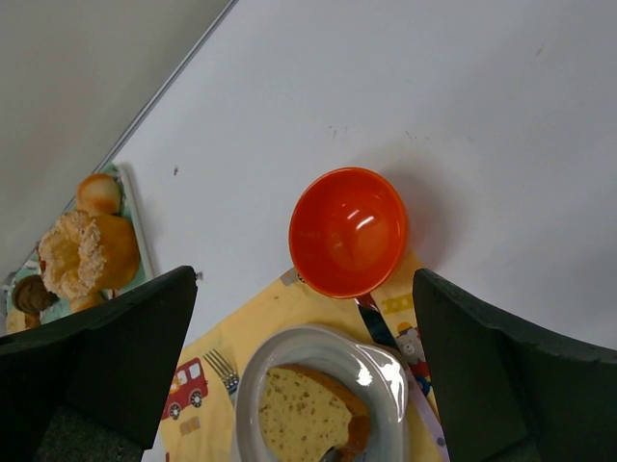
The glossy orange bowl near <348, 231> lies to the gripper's right.
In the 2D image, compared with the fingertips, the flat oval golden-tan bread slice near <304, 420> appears lower.
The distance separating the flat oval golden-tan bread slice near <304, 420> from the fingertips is 23.9 cm.
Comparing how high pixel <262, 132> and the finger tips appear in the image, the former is higher.
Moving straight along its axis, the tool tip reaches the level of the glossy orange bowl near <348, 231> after 13.9 cm.
